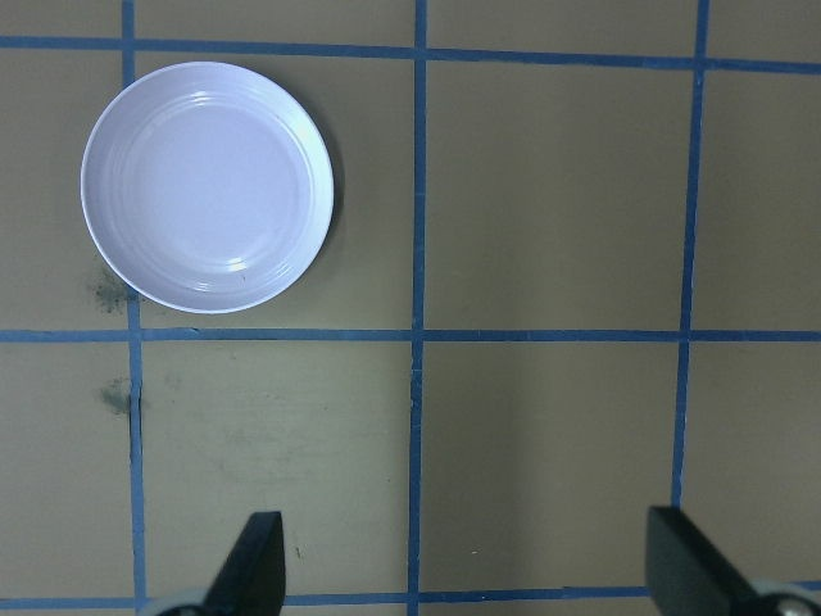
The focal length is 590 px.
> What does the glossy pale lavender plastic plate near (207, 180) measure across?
Approximately 197 mm.
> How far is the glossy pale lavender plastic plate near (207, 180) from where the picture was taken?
493 mm.
